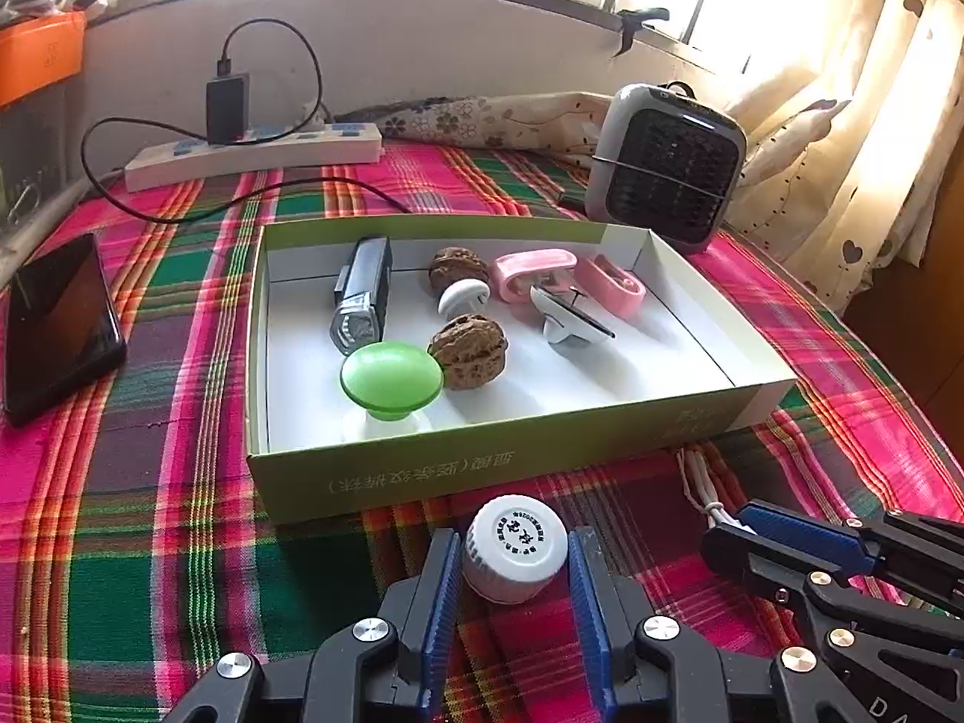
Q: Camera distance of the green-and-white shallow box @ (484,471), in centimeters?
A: 15
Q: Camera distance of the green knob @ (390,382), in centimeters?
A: 14
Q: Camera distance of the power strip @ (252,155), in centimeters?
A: 31
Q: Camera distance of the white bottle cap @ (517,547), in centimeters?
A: 12
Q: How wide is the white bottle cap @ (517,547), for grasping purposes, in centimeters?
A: 3
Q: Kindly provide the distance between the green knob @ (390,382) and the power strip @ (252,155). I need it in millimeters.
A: 344
